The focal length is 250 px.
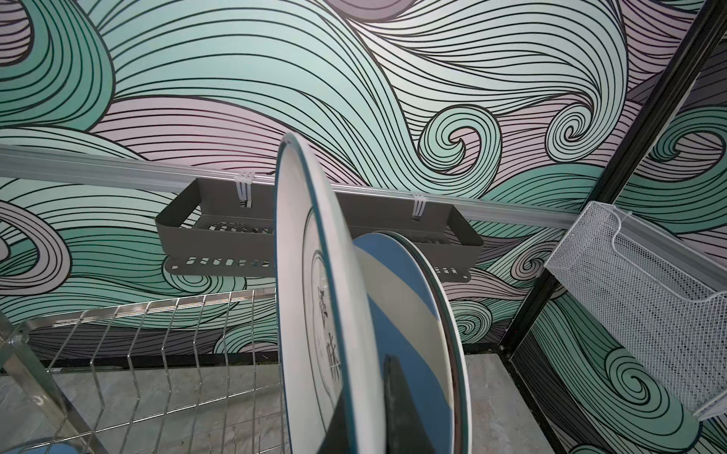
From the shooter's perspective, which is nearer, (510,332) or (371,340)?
(371,340)

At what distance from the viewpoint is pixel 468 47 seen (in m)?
0.37

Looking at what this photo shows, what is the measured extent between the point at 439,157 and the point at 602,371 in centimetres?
51.9

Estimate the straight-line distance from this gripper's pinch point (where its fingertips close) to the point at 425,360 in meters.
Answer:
0.06

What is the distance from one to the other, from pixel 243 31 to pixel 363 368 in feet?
1.31

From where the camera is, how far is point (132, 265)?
0.45 meters

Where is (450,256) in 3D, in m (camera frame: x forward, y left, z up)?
(0.347, -0.104, -0.042)

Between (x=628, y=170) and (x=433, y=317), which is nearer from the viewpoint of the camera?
(x=433, y=317)

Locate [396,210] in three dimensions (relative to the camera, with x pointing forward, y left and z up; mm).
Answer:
(434, -38, 20)

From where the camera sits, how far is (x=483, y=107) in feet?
1.35

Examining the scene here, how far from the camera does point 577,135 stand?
0.46 metres

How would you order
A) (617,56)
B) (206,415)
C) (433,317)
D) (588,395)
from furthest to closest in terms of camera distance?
(588,395) → (206,415) → (617,56) → (433,317)

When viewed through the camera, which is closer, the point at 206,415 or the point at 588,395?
the point at 206,415

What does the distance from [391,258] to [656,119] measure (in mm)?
570

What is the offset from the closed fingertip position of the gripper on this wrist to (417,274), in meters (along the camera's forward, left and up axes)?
(0.066, -0.028, 0.020)

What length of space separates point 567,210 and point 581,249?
0.10 m

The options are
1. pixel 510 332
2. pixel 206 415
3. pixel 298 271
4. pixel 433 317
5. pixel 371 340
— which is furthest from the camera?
pixel 510 332

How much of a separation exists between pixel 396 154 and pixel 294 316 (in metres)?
0.32

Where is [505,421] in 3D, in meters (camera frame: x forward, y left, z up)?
(0.544, -0.279, -0.396)

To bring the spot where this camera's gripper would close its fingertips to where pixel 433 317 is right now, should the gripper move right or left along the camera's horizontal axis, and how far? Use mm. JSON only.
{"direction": "right", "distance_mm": 34}

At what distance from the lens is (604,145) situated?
477 mm

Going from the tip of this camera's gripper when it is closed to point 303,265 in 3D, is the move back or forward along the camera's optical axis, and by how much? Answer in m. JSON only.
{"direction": "forward", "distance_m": 0.065}

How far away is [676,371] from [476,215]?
32.0 cm

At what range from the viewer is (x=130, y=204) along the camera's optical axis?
15.61 inches

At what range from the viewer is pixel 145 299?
48.6cm

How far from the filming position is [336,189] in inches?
16.13

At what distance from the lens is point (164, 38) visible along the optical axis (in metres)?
0.31
